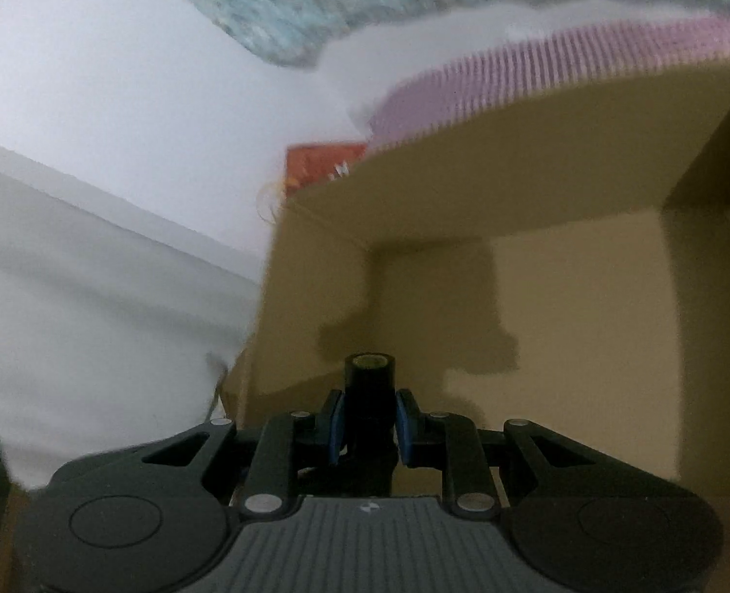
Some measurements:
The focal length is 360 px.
Length of the straight line joining point [82, 389] and point [415, 90]?
Options: 202.3cm | 101.8cm
Answer:
101.8cm
How far off is point [574, 520] from point [649, 99]?
Options: 28.3cm | 18.2cm
Answer:
18.2cm
Find the distance between point [103, 370] and point [365, 123].
Options: 103.1cm | 55.5cm
Answer:
103.1cm
Camera-wise, point [438, 118] or point [574, 520], which is closer?
Options: point [574, 520] | point [438, 118]
Answer:
point [574, 520]
Pick the nearer of point [365, 123] and point [649, 99].
Options: point [649, 99] | point [365, 123]
Answer:
point [649, 99]
Estimate depth: point [415, 90].
Options: 39.5cm | 21.1cm
Answer:
39.5cm
If I'm looking through this camera, how far away is point [103, 370]?
Options: 125.1cm | 79.8cm | 307.0cm | 196.0cm
Answer:
79.8cm
